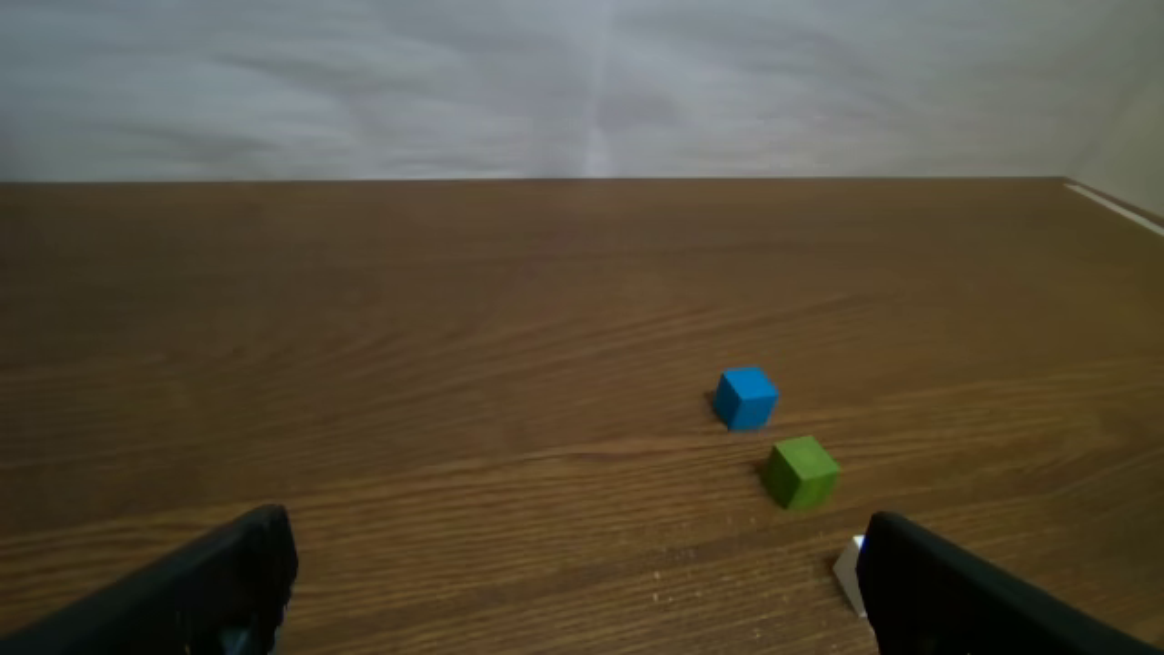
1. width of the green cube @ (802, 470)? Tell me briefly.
Something like 4.1 cm.
